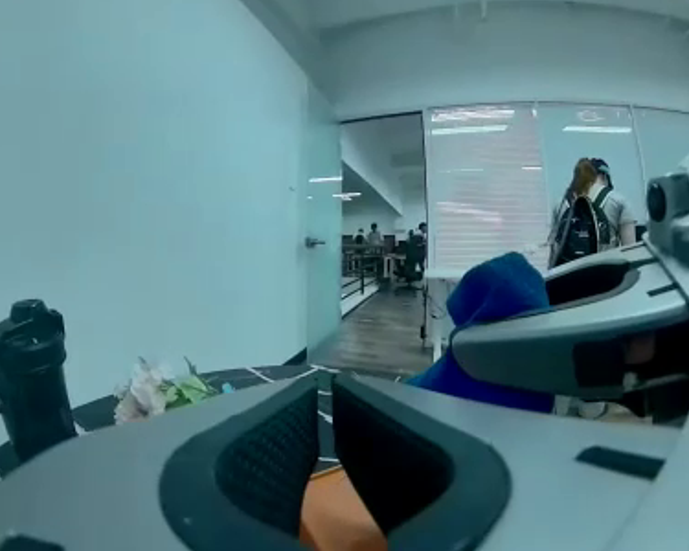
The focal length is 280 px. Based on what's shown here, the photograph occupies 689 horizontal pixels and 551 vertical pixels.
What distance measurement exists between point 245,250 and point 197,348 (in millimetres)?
586

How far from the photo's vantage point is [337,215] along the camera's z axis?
2.688 m

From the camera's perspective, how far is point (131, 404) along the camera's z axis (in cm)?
30.1

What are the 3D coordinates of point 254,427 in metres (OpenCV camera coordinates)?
(-0.025, 0.044, 0.074)

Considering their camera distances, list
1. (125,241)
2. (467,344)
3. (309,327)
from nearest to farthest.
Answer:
(467,344) < (125,241) < (309,327)

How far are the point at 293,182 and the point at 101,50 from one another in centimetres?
147.5

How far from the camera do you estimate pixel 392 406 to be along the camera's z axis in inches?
3.53

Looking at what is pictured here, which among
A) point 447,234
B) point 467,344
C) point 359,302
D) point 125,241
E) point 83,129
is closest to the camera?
point 467,344

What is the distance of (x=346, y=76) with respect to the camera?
8.384 ft

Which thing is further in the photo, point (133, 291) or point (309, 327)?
point (309, 327)

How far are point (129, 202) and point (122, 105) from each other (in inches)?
14.71

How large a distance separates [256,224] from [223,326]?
2.027 ft

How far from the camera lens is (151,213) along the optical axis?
91.3cm

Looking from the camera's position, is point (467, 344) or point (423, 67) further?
point (423, 67)

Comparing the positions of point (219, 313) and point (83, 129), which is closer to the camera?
point (83, 129)

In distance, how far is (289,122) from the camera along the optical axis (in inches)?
73.24

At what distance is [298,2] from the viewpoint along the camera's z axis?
1.927 metres

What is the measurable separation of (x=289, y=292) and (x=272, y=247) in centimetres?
38.4

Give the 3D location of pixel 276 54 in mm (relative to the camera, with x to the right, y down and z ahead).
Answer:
(-476, -1614, 1601)

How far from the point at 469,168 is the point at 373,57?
1562 millimetres

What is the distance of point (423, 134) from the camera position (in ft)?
8.310

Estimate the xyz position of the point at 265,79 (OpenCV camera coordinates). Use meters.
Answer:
(-0.514, -1.302, 1.522)

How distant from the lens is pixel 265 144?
5.254ft
